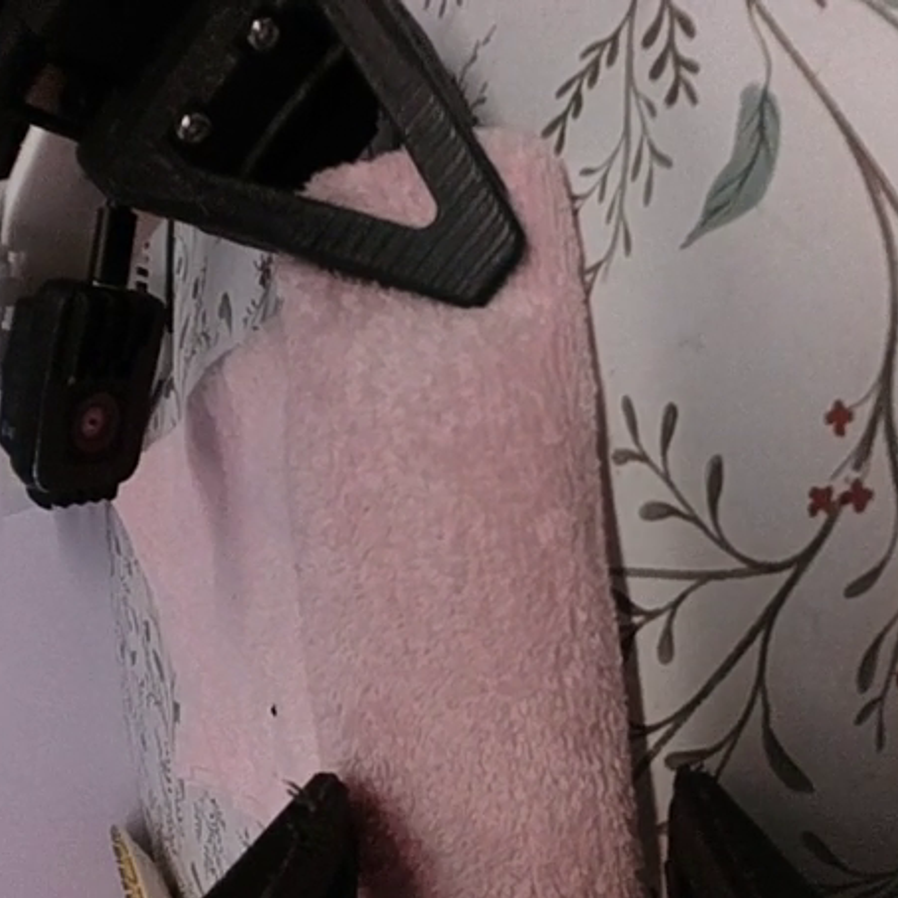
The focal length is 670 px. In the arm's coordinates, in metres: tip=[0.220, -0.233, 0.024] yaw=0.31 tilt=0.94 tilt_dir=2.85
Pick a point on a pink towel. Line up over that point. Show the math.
Pink towel: at (418, 434)
Where the gripper would land: (512, 806)
Gap right in the image ≈ -0.018 m
Gap up in the image ≈ 0.057 m
Image right, in the arm's axes = (cos(yaw), sin(yaw)) = (cos(0.31), sin(0.31)) = (0.952, 0.305)
Image up, in the arm's axes = (-sin(yaw), cos(yaw)) = (-0.305, 0.952)
Move = gap right · image right + gap up · image up = -0.018 · (0.952, 0.305) + 0.057 · (-0.305, 0.952) = (-0.035, 0.049) m
Goal = tip + move = (0.220, -0.233) + (-0.035, 0.049) = (0.185, -0.184) m
Distance to move = √((-0.035)² + 0.049²) = 0.060 m
Lined up already (within 0.02 m)? 0.060 ≥ 0.02, so no
